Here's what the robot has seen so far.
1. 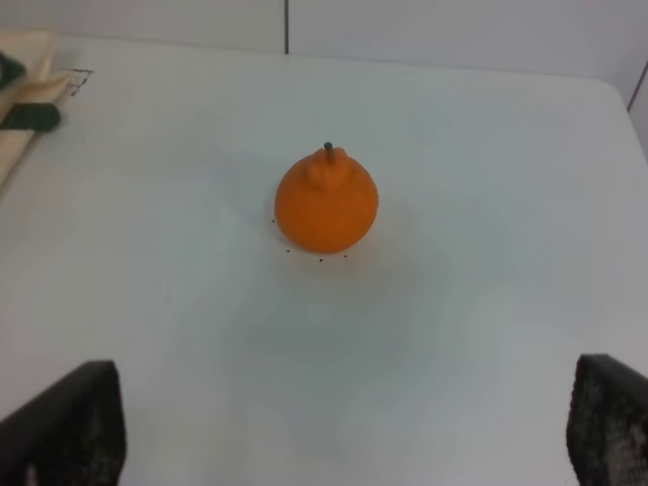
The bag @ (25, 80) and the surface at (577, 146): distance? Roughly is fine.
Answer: 548 mm
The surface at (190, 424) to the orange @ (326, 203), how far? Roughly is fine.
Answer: 180 mm
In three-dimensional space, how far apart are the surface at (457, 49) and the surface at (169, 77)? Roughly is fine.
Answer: 321 mm
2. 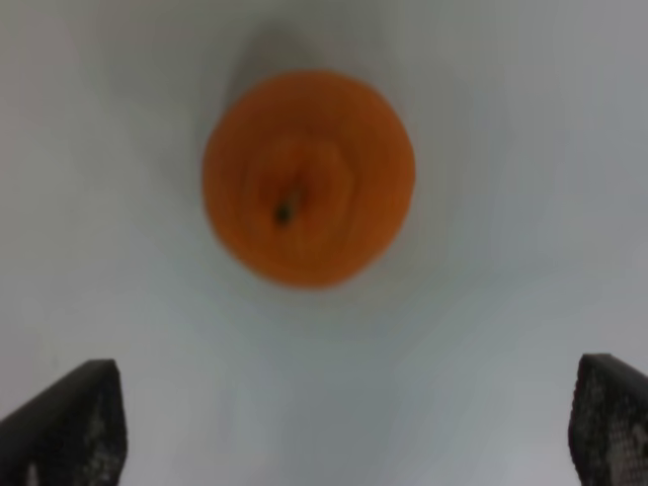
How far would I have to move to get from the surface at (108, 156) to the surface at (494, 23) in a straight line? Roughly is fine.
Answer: 205 mm
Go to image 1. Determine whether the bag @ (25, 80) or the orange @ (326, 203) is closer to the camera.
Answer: The orange
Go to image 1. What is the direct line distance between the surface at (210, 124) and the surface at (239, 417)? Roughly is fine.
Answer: 326 mm
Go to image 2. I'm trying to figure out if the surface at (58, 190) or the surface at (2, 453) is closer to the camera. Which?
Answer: The surface at (2, 453)
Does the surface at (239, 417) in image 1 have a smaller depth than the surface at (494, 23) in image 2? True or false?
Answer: False
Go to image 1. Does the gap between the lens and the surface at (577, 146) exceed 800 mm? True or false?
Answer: False
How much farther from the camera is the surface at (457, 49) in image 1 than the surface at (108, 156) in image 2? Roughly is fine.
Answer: 389 mm
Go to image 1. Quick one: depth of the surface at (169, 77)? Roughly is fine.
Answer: 678 mm
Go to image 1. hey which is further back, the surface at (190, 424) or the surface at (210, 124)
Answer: The surface at (210, 124)
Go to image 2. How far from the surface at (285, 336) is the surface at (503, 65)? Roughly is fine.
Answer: 174 mm
